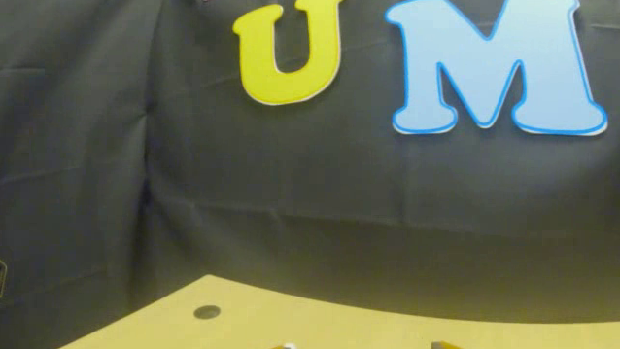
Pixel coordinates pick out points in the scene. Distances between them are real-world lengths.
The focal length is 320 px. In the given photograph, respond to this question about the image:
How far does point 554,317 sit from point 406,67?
0.559 metres

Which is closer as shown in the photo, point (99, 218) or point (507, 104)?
point (507, 104)

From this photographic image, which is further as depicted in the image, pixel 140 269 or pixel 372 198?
pixel 140 269

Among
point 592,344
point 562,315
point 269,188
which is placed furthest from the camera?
point 269,188

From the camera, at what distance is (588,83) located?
304mm

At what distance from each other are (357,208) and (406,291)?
20.0cm

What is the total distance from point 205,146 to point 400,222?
52.3cm

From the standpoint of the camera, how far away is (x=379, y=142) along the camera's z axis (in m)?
0.524

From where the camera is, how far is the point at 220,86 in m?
0.721

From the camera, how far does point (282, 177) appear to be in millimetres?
641

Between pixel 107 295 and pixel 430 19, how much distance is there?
3.584 ft

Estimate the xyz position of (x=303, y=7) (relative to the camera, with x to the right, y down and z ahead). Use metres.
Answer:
(-0.029, -0.414, 0.587)

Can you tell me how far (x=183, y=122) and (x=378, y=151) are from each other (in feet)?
1.849

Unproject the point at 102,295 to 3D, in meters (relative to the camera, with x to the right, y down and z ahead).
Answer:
(-0.632, 0.360, 0.701)

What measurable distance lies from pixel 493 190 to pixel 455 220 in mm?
85

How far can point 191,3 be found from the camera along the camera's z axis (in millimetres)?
785

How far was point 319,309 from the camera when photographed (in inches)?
20.61

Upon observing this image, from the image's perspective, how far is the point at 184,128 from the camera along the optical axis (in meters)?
0.809

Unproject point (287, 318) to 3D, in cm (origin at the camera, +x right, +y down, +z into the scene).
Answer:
(-4.9, 28.9, 50.2)

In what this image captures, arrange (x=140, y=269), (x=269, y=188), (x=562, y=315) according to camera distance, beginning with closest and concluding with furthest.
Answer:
(x=562, y=315) < (x=269, y=188) < (x=140, y=269)

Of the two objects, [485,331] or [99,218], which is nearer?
[485,331]

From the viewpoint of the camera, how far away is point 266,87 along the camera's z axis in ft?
2.112

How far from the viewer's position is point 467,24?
41.3 cm
